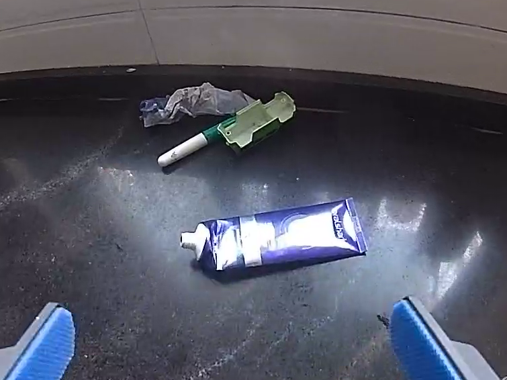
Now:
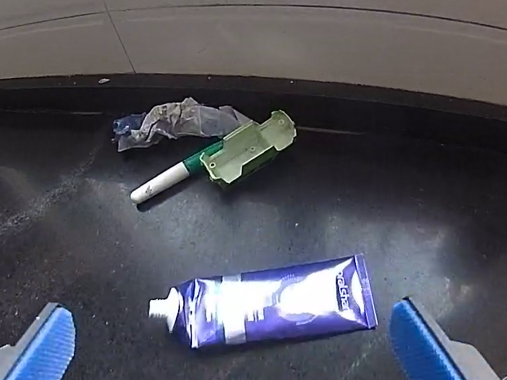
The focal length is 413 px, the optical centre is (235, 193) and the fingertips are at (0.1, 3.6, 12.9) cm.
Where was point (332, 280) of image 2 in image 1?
[329, 217]
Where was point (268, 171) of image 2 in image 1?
[272, 140]
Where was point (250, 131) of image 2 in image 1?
[258, 109]
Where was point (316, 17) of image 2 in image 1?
[311, 16]
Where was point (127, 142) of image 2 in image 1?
[153, 119]
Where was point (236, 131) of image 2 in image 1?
[246, 108]
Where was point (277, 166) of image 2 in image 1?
[279, 137]
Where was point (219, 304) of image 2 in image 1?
[238, 236]
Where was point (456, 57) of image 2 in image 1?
[422, 47]
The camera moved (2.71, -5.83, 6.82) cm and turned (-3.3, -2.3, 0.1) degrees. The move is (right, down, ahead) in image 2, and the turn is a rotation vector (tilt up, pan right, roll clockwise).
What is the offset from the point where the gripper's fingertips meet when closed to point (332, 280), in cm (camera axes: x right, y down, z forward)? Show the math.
In image 1: (329, 217)
Lens distortion: small
Corrected for the turn = (329, 217) rotated by (3.3, 2.3, -0.1) degrees = (346, 193)
Disparity in y = 193 - 280 = -87 px
Pixels from centre = 193 - 193 = 0 px
Depth = (focal length * move down - pixels from centre * move ahead) / disparity = (413 * (-5.83) - 0 * 6.82) / (-87) = (-2407.79 - 0) / (-87) = -2407.79 / (-87) = 27.7 cm
Right of the camera: about 6.8 cm
Down from the camera: about 6.0 cm
From the fingertips = (right, down, depth) - fingertips = (6.8, 6.0, 27.7) - (0.1, 3.6, 12.9) = (6.7, 2.4, 14.8) cm
Between the fingers? no
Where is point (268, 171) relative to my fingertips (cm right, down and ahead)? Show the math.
In image 1: (272, 140)
Lens distortion: small
Corrected for the turn = (272, 140) rotated by (3.3, 2.3, -0.1) degrees = (289, 115)
Disparity in y = 115 - 171 = -56 px
Pixels from centre = 115 - 193 = -78 px
Depth = (focal length * move down - pixels from centre * move ahead) / disparity = (413 * (-5.83) - (-78) * 6.82) / (-56) = (-2407.79 - (-531.96)) / (-56) = -1875.83 / (-56) = 33.5 cm
Right of the camera = (x - centre x) * depth / focal length = (268 - 235) * 33.5 / 413 = 2.7 cm
Down from the camera = (y - centre y) * depth / focal length = (171 - 193) * 33.5 / 413 = -1.8 cm
From the fingertips = (right, down, depth) - fingertips = (2.7, -1.8, 33.5) - (0.1, 3.6, 12.9) = (2.6, -5.4, 20.6) cm
Between the fingers? no
